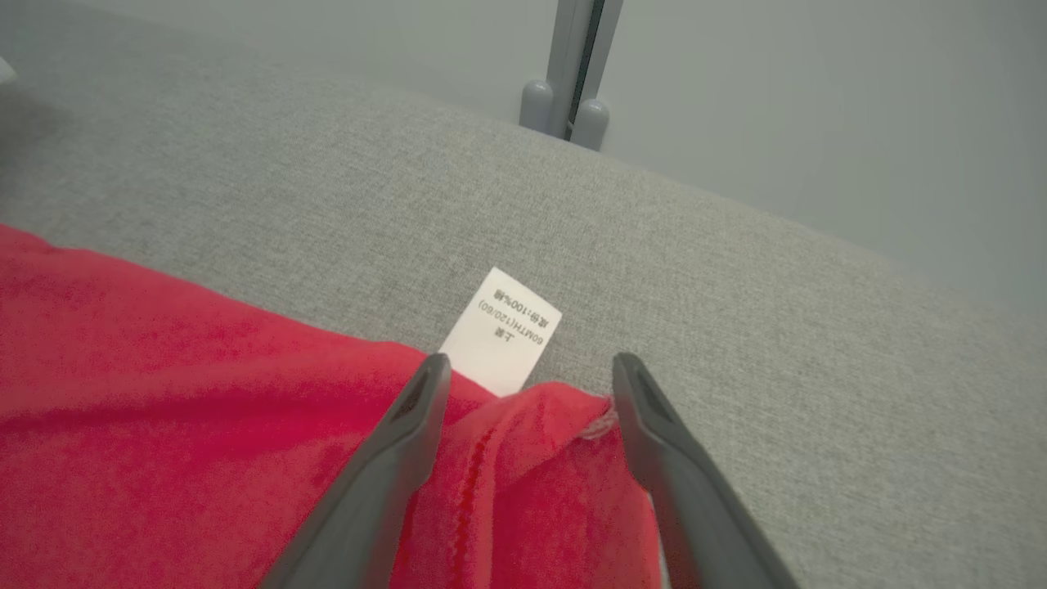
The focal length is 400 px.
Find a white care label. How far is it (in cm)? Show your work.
Location: (507, 324)
Edge pixels: (473, 380), (528, 289)
Apparent size = √((528 − 473)² + (380 − 289)²) = 106 px
True size ≈ 3.0 cm
Distance = focal length × true size / apparent size = 400 × 3.0 / 106 = 11.3 cm
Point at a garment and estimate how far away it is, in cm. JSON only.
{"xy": [190, 406], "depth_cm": 9.7}
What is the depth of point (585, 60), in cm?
44.5
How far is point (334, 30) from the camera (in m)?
0.494
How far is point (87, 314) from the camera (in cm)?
10.5
